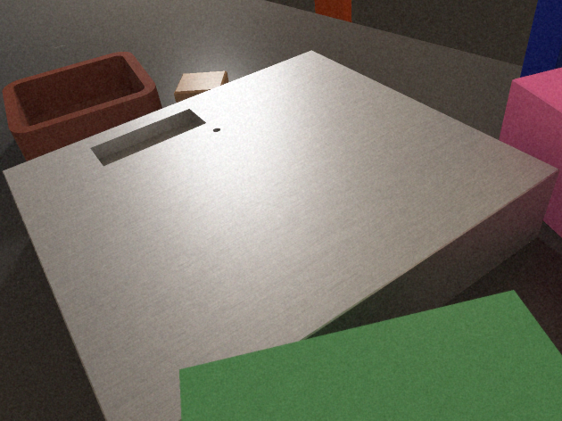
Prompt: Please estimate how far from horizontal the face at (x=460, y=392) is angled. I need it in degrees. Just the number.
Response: 0

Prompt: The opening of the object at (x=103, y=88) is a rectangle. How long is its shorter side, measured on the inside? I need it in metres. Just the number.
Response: 0.075

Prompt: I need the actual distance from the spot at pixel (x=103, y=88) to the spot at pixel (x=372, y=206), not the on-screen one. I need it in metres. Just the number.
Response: 0.280

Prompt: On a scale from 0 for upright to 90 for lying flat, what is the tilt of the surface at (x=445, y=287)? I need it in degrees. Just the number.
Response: 0

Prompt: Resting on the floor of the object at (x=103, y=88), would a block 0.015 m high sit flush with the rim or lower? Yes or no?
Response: yes

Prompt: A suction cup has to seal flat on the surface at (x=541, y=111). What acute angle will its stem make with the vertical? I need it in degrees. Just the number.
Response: 90

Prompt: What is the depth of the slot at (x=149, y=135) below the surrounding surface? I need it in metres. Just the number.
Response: 0.009

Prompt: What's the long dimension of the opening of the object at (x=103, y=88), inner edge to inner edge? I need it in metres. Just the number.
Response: 0.084

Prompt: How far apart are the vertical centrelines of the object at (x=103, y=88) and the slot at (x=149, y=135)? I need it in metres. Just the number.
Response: 0.113

